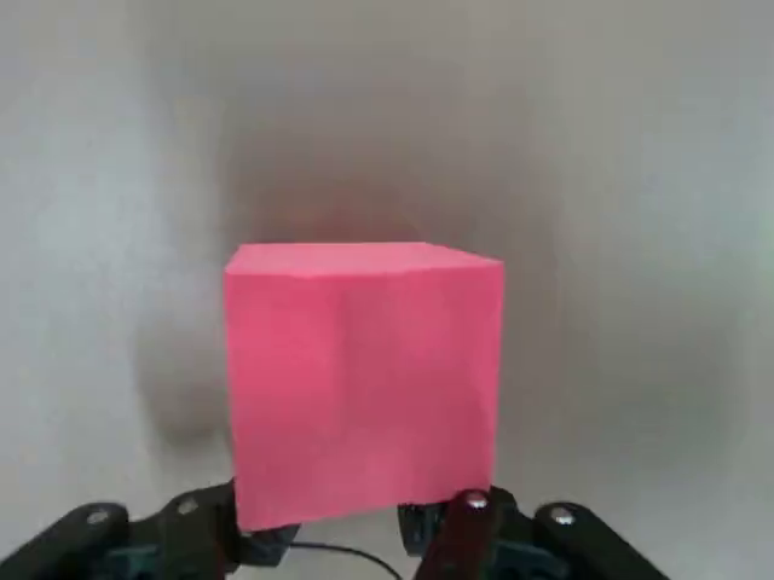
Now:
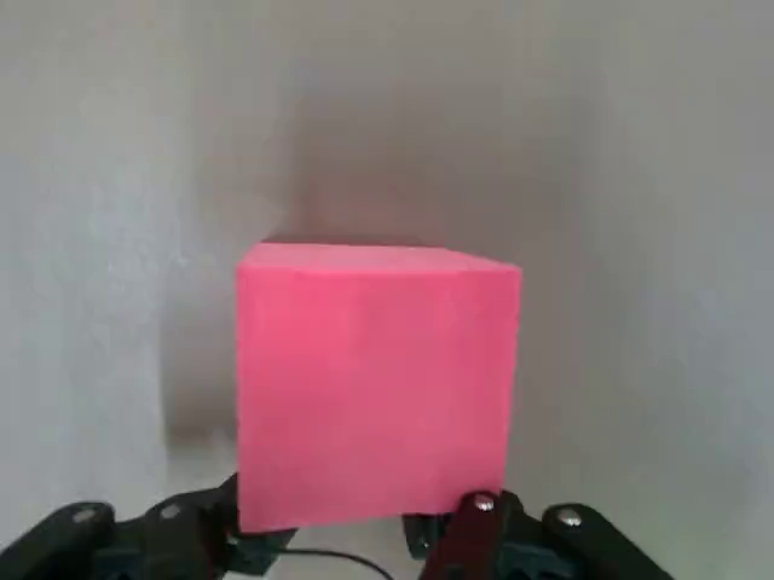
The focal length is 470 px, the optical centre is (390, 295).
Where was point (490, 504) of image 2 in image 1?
on the gripper
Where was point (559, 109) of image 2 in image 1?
out of view
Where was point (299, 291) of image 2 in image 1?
moved
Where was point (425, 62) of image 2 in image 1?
out of view
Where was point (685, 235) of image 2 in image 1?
out of view
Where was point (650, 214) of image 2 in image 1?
out of view
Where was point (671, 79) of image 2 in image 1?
out of view
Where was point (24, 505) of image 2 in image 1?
out of view
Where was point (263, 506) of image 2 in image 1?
moved
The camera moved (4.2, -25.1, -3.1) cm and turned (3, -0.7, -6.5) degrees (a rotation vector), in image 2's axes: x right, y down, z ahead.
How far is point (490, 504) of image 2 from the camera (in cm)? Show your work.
In image 1: it moves with the camera, so can't triangulate
Depth by eye ≈ 10.5 cm
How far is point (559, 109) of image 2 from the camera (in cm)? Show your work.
In image 1: out of view, so can't triangulate
Depth by eye ≈ 15.8 cm
